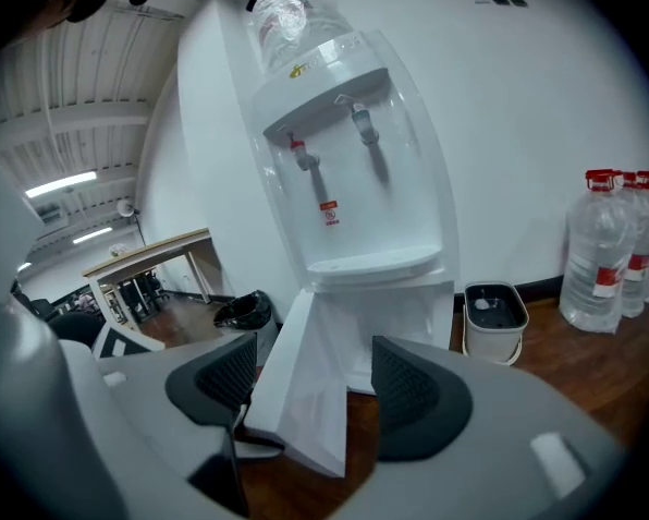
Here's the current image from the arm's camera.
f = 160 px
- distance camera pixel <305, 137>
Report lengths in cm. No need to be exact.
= 25
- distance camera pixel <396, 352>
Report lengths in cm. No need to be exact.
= 7
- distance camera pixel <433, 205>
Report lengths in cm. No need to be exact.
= 20
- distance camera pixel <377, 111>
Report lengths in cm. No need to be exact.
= 19
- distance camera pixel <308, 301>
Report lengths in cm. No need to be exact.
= 33
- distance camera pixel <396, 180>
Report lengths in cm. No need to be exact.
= 23
